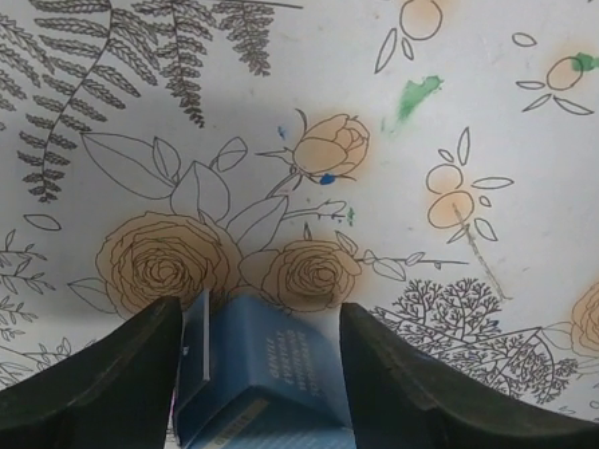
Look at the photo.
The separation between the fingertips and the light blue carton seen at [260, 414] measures 32 mm.
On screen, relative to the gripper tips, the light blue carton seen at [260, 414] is lower.
